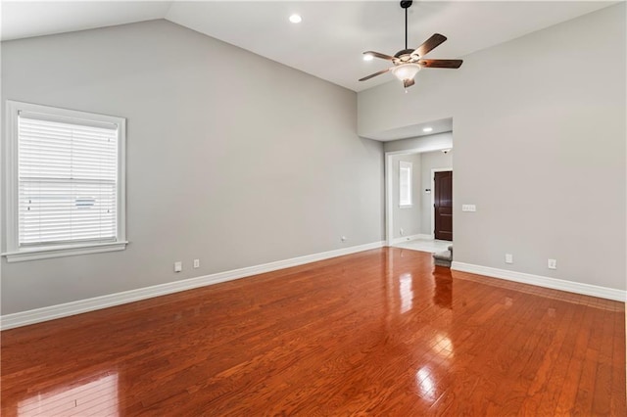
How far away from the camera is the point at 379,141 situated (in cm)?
741

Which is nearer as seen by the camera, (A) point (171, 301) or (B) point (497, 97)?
(A) point (171, 301)

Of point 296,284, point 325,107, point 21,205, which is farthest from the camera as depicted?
point 325,107

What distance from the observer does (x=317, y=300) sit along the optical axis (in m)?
3.70

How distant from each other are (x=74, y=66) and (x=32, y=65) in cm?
35

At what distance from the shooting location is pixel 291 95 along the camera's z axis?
540 centimetres

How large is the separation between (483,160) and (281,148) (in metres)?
3.43

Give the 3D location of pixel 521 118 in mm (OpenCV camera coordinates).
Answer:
(3127, -1346, 4316)

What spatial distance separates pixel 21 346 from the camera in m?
2.57

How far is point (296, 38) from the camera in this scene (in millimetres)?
4367

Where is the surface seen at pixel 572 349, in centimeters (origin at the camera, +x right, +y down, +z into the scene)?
(221, 121, 245)

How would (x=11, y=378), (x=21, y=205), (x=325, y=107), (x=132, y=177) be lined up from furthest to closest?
1. (x=325, y=107)
2. (x=132, y=177)
3. (x=21, y=205)
4. (x=11, y=378)

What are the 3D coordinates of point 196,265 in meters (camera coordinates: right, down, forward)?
(-1.71, 0.84, 4.20)

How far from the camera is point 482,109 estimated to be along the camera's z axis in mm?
4695

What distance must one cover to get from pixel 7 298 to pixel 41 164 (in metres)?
1.40

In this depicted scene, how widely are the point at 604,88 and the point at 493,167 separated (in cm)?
154

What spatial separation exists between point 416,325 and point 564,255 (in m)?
2.72

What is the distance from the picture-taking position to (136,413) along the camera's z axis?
1763 millimetres

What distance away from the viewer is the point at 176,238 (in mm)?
3998

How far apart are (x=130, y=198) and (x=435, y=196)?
314 inches

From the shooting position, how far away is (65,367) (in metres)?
2.26

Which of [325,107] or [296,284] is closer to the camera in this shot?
[296,284]
